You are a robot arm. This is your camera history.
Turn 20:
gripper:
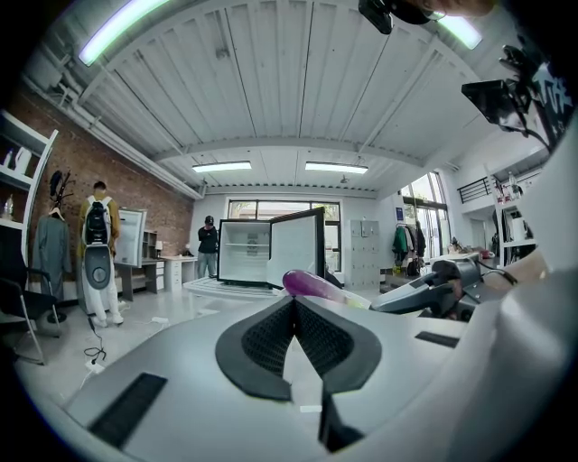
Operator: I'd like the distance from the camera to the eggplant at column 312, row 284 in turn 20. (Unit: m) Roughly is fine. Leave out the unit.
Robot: 0.1
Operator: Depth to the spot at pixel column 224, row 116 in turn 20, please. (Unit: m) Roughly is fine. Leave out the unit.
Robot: 1.6
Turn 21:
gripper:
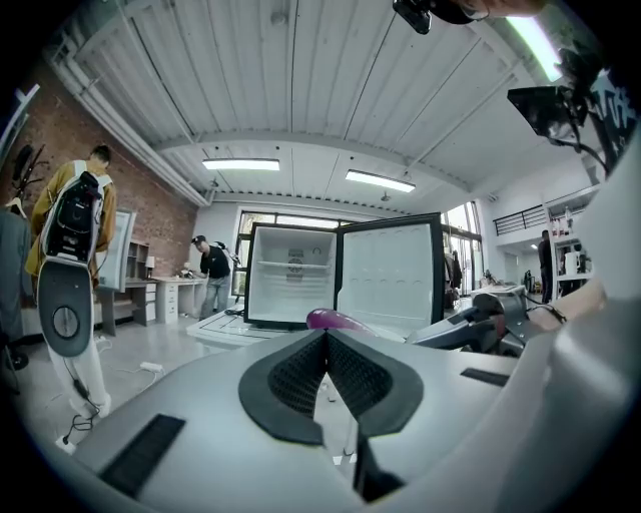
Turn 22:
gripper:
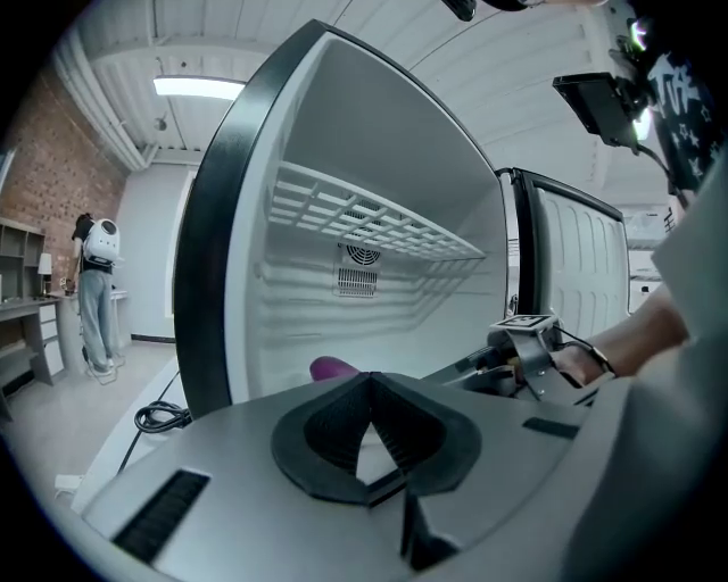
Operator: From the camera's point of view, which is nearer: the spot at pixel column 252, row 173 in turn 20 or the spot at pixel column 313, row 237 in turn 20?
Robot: spot at pixel column 313, row 237 in turn 20
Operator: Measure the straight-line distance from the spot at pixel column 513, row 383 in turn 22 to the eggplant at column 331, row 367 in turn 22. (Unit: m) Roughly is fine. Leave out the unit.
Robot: 0.2
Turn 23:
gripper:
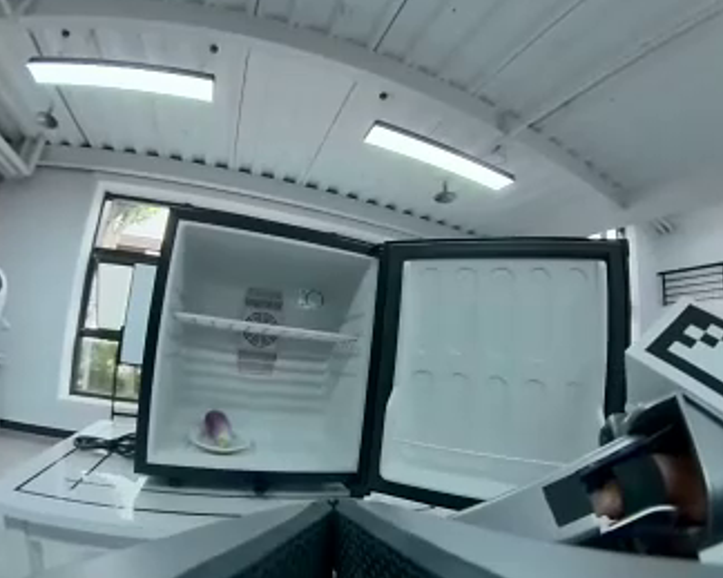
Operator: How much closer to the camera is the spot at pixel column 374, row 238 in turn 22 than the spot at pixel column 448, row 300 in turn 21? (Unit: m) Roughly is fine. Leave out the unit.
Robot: 2.9
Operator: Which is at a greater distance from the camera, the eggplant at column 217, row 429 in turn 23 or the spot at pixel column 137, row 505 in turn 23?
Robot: eggplant at column 217, row 429 in turn 23
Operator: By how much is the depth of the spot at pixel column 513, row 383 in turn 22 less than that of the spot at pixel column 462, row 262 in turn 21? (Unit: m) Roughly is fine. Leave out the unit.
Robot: 4.1
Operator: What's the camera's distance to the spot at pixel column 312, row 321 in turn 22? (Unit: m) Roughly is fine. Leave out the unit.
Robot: 0.3
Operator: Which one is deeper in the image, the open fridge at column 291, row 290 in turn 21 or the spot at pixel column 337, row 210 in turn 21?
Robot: spot at pixel column 337, row 210 in turn 21
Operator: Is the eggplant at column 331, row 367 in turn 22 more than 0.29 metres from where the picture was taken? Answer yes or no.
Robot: no
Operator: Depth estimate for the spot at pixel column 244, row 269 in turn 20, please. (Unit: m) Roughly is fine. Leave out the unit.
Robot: 1.1
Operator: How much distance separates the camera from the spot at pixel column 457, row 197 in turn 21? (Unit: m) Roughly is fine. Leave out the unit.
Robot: 2.5
